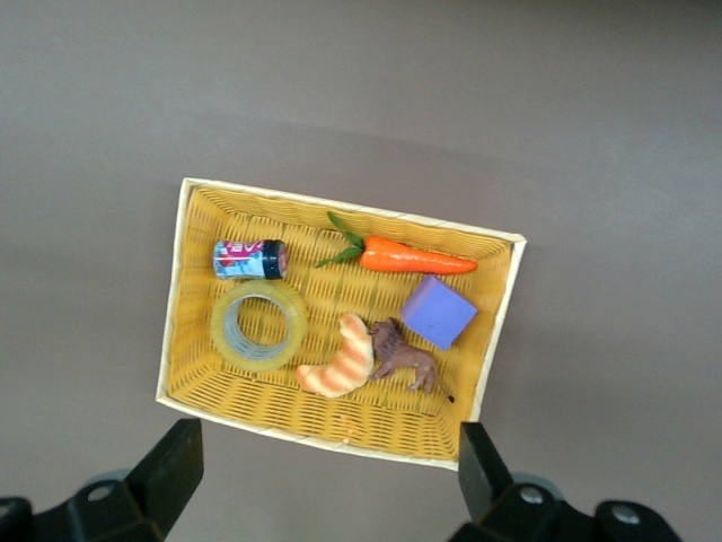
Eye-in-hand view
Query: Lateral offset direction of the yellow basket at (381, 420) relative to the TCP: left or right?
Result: Right.
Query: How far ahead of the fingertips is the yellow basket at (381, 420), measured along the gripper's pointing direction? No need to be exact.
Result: About 38cm.
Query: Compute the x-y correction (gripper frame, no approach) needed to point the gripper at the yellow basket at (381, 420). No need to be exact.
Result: Right 4cm, then down 18cm.
